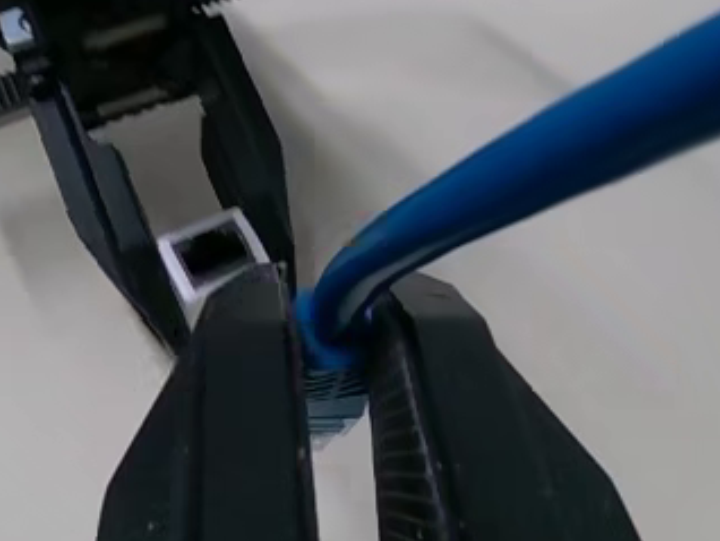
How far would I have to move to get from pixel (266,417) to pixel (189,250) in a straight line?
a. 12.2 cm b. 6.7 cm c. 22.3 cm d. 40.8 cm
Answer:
a
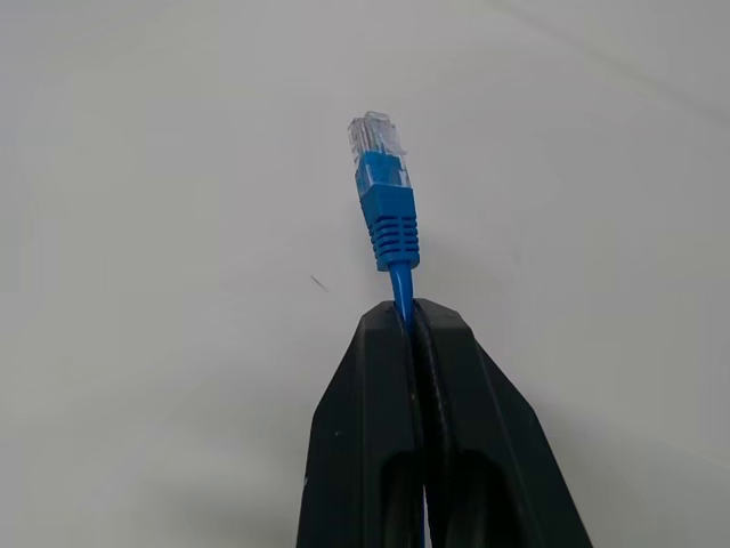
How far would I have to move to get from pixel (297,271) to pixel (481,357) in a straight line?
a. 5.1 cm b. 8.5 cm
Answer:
b
